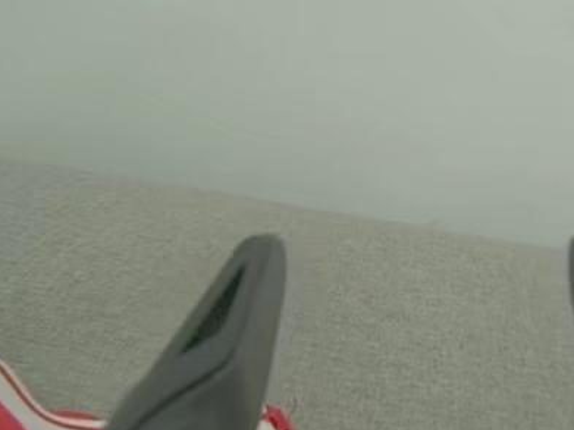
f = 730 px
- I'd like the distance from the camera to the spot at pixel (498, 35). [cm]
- ~51.6 centimeters
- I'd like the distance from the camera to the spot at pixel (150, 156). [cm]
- ~64.8 centimeters
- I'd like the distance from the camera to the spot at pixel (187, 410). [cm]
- ~8.4 centimeters
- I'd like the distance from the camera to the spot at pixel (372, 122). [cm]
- ~57.6 centimeters
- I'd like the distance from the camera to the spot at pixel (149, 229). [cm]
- ~39.5 centimeters
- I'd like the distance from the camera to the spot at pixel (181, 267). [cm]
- ~36.1 centimeters
